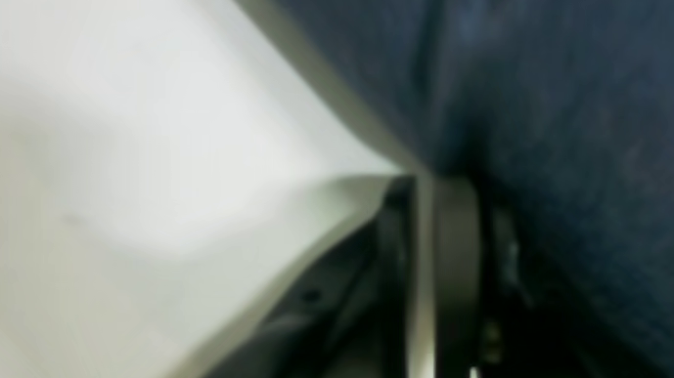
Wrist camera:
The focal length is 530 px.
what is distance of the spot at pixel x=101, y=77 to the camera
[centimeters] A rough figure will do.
13 centimeters
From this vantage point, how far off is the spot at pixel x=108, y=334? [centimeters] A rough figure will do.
13 centimeters
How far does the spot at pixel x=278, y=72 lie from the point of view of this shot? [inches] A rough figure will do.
5 inches
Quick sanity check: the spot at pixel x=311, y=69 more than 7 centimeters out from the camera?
yes
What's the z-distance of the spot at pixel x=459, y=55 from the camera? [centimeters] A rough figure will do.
10 centimeters
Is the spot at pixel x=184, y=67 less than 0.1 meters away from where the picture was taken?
no
